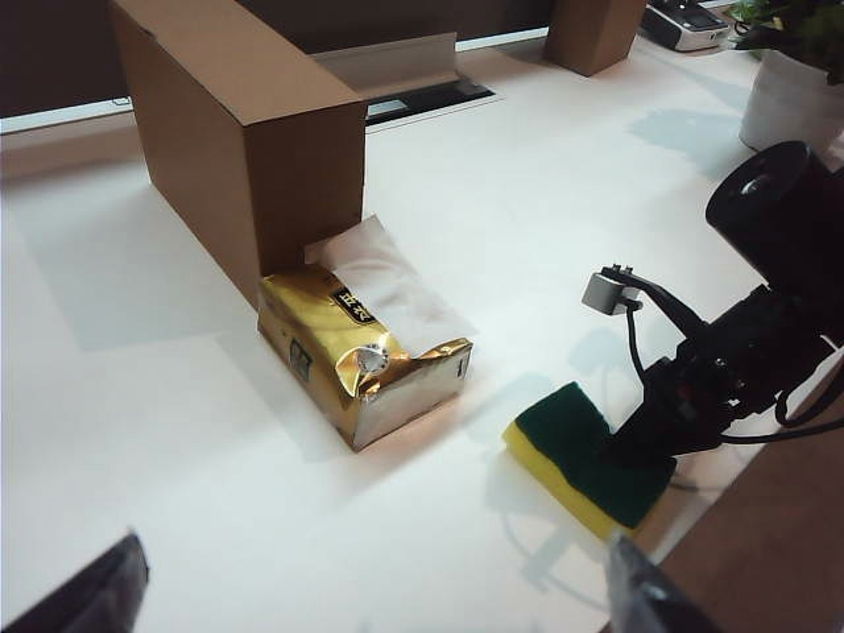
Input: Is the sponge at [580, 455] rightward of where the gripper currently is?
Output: yes
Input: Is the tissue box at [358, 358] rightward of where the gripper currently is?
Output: no
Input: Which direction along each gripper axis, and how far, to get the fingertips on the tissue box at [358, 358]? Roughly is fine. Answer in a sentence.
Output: Shift 4 cm to the left, 13 cm down and 26 cm forward.
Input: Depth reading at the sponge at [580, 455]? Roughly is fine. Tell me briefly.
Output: Estimated at 40 cm.
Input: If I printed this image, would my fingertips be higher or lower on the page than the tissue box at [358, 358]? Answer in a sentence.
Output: In the image, the fingertips appear lower than the tissue box at [358, 358].
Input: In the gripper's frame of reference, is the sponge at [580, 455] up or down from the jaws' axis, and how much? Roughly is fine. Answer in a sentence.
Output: The up/down move of the end effector in its own frame that lines it up with the sponge at [580, 455] is 20 cm down.
